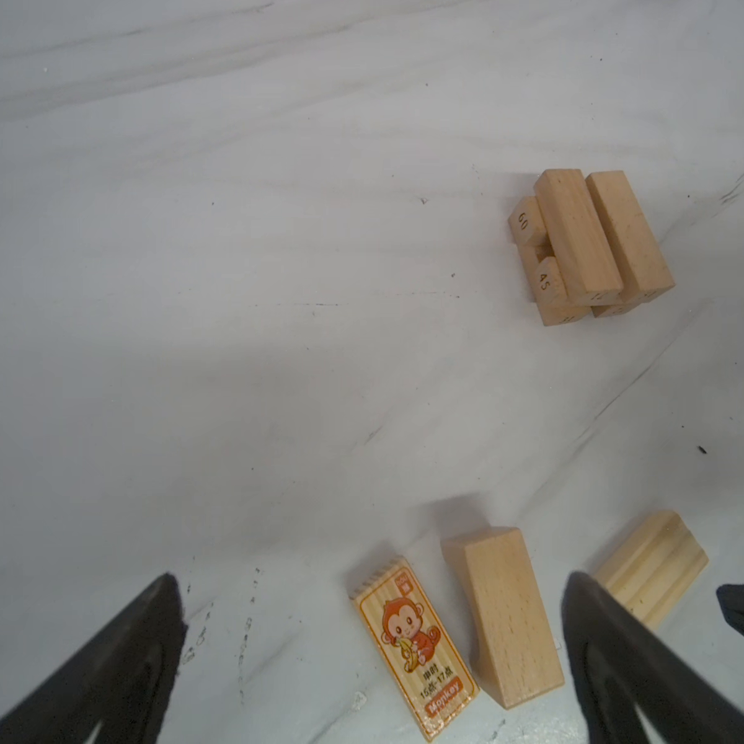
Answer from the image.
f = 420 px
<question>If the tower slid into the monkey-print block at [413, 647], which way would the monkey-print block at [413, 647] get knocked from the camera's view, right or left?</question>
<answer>Left.</answer>
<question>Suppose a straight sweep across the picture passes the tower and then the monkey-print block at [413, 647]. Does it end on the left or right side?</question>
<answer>Left.</answer>
